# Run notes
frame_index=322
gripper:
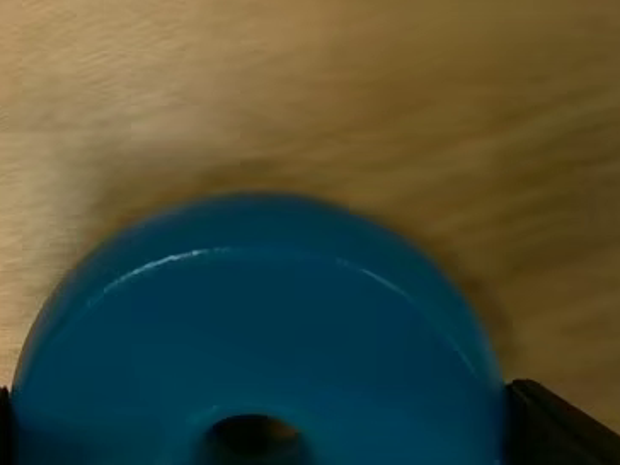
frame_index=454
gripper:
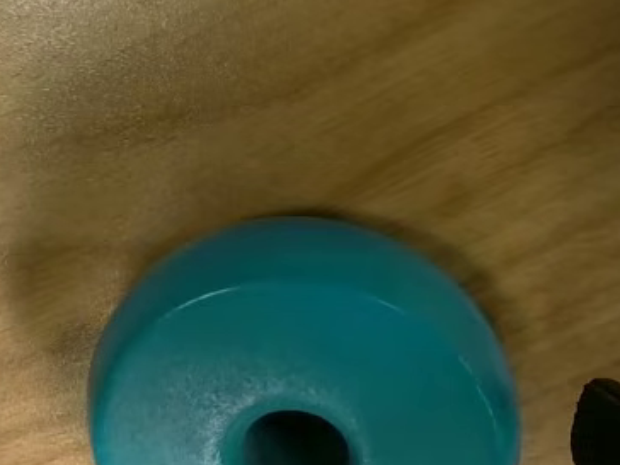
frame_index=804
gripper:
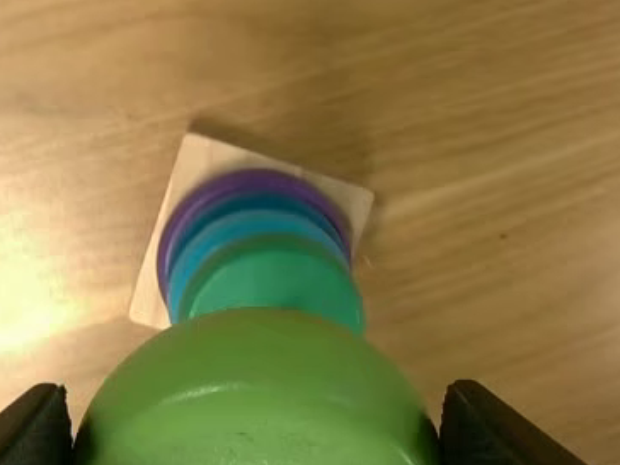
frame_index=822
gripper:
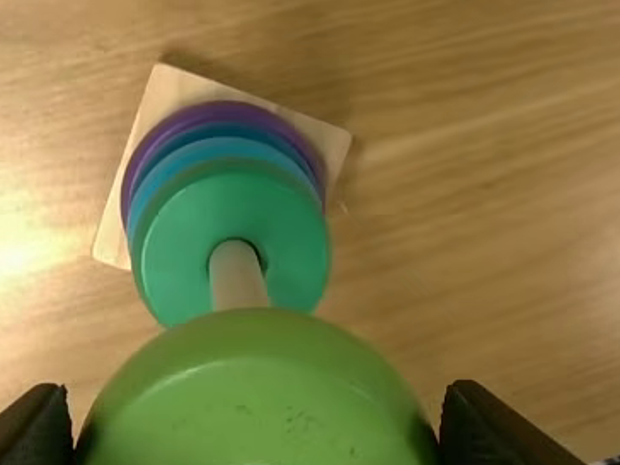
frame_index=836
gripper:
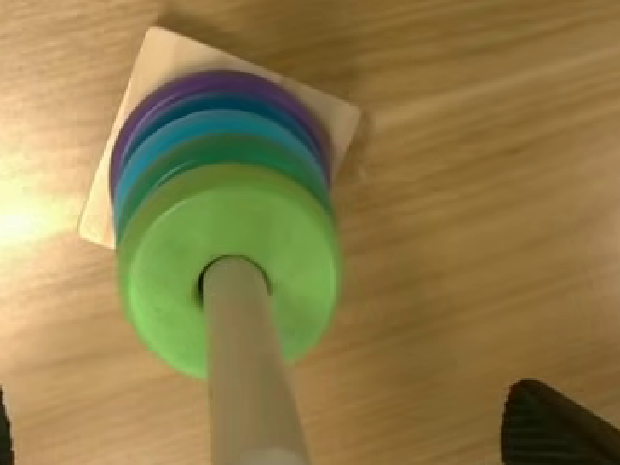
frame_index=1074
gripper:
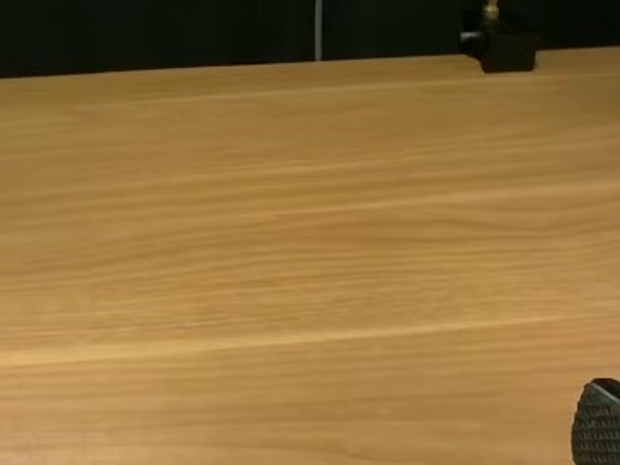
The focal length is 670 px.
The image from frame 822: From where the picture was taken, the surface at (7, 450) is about 7 cm away.
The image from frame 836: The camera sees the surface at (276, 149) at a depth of 17 cm.
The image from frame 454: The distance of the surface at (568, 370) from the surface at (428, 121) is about 4 cm.
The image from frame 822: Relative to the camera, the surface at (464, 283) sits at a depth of 32 cm.
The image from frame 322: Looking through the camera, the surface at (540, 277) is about 10 cm away.
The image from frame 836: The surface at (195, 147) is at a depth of 17 cm.
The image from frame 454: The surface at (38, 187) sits 10 cm from the camera.
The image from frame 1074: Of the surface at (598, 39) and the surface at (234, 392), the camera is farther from the surface at (598, 39).
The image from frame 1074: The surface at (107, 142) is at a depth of 47 cm.
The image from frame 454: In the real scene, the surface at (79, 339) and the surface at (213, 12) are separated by 6 cm, point to point.
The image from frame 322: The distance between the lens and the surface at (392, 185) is 10 cm.
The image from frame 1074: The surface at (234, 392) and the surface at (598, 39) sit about 64 cm from each other.
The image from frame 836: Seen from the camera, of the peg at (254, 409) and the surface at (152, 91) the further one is the surface at (152, 91).
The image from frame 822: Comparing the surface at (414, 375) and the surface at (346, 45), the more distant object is the surface at (414, 375).
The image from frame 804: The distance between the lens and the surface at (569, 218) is 32 cm.
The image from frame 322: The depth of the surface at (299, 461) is 10 cm.
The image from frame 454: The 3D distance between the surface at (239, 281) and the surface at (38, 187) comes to 4 cm.
